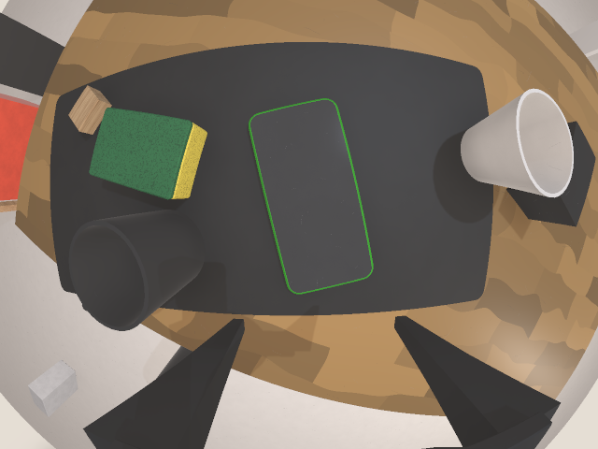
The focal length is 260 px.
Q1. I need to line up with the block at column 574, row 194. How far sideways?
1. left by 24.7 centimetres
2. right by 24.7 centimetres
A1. 2

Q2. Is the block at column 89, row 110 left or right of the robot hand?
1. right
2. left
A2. 2

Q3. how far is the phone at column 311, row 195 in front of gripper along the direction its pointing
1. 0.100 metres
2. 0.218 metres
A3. 1

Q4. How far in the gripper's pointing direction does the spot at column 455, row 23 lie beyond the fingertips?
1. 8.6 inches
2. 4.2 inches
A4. 2

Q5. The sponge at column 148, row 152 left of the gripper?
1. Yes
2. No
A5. 1

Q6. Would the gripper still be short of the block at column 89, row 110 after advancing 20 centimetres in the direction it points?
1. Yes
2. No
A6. 2

